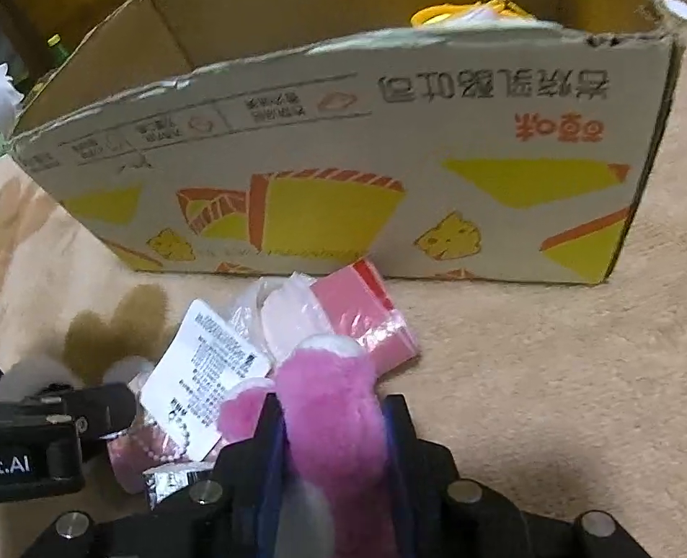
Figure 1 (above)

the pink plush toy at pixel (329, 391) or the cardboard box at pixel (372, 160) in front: The pink plush toy
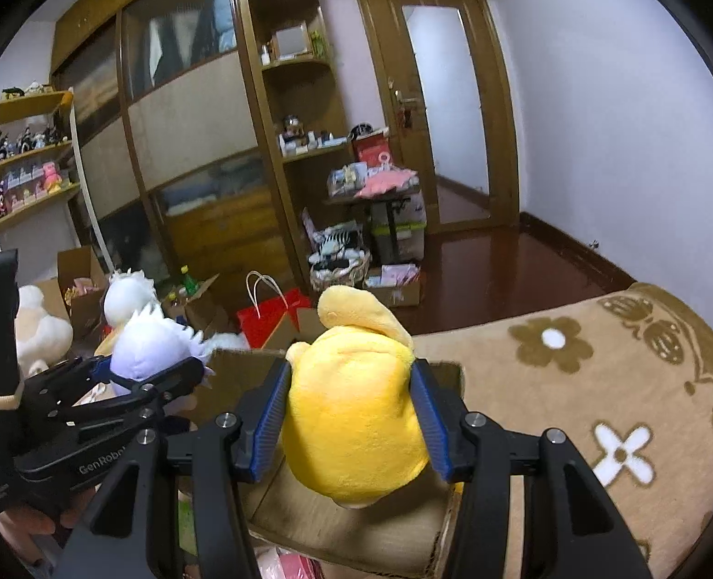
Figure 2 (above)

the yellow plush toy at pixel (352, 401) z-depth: 100 mm
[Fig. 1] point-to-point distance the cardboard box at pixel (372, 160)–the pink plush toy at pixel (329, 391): 66 mm
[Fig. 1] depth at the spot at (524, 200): 128 mm
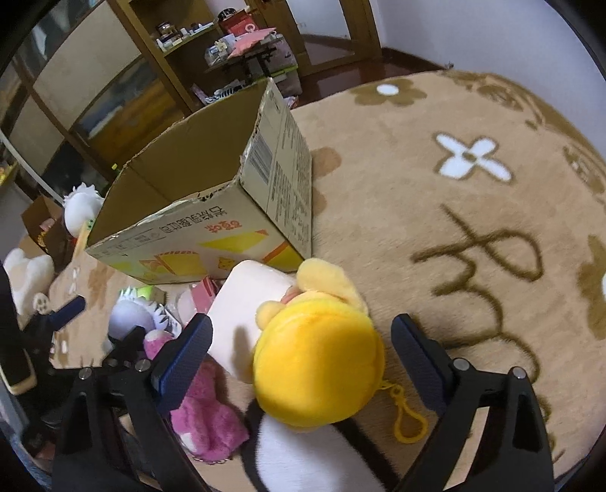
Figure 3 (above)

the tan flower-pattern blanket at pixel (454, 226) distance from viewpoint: 163 mm
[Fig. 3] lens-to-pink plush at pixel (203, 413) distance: 127 mm
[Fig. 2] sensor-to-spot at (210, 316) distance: 1070 mm
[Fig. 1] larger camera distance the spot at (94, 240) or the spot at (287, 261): The spot at (94, 240)
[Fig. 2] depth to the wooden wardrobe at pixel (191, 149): 989 mm
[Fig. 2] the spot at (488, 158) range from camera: 1630 mm
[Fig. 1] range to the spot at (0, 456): 86 mm
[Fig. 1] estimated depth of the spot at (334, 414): 99 mm
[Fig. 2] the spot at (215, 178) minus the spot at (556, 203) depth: -236 mm
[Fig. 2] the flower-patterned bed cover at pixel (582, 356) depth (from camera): 261 mm
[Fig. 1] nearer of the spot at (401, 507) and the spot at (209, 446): The spot at (401, 507)
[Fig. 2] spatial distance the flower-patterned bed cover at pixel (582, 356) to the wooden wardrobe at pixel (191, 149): 1426 mm
